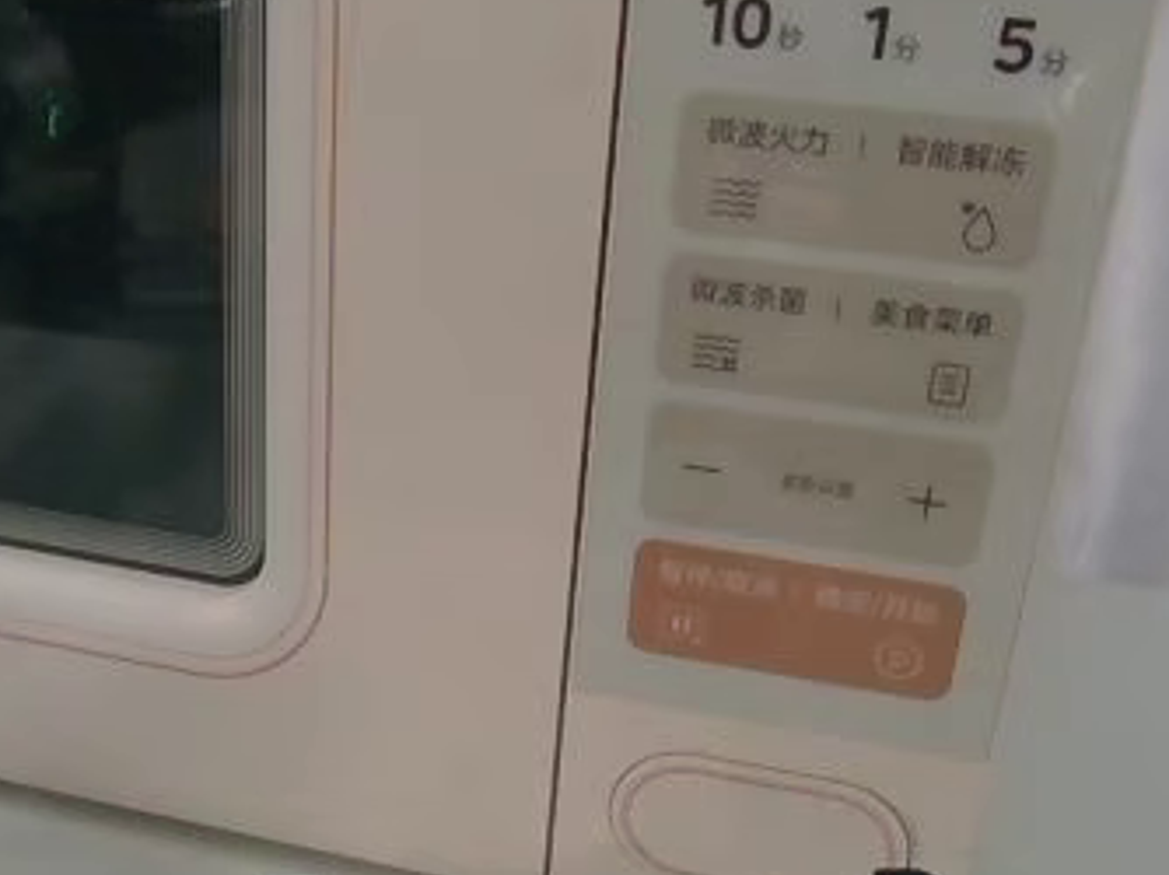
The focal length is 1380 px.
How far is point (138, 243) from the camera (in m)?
0.259
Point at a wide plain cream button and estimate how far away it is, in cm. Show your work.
Pixel: (757, 827)
Edges: (611, 801), (906, 860)
Apparent size = √((906 - 611)² + (860 - 801)²) = 301 px
Actual size ≈ 5.6 cm
Depth = focal length × actual size / apparent size = 1380 × 5.6 / 301 = 25.7 cm
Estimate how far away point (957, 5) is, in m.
0.205
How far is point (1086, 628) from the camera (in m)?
0.445
